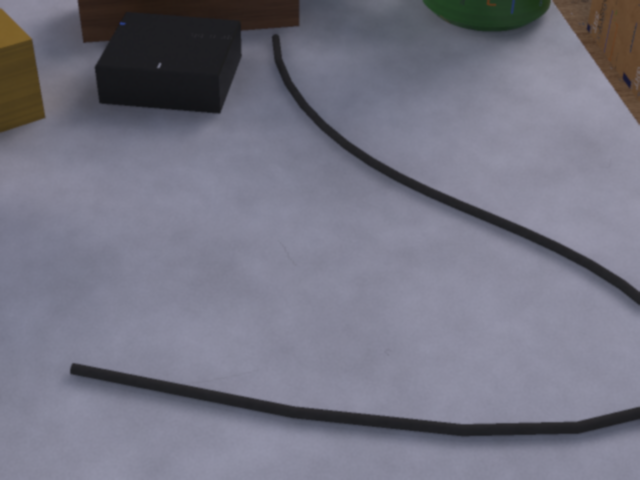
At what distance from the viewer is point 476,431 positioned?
1.211 feet

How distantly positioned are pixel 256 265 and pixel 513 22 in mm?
235

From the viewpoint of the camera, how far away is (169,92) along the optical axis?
52.2cm

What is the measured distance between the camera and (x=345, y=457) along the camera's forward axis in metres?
0.364

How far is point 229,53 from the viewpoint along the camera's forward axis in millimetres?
534

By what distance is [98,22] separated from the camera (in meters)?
0.573

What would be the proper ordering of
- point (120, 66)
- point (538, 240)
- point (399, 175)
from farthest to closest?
point (120, 66)
point (399, 175)
point (538, 240)

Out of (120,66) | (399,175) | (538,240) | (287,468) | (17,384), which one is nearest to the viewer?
(287,468)

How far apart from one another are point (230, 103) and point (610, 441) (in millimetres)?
256

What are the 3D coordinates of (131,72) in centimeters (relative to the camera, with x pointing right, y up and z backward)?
(-9.0, 8.0, -51.7)

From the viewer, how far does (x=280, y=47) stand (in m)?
0.572

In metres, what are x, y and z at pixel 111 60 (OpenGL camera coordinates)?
(-0.100, 0.086, -0.522)

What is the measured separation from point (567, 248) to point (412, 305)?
0.072m

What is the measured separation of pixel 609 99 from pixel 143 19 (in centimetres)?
23.9

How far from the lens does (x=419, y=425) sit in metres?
0.370

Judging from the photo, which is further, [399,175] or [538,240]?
[399,175]

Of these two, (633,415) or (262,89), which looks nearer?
(633,415)

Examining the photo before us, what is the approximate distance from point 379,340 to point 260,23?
0.247 metres

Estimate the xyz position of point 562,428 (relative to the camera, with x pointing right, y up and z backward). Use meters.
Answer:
(0.083, -0.064, -0.370)

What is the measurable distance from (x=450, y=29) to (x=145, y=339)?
0.921 feet

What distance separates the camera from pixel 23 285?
1.404 ft

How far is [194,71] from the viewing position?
0.515m
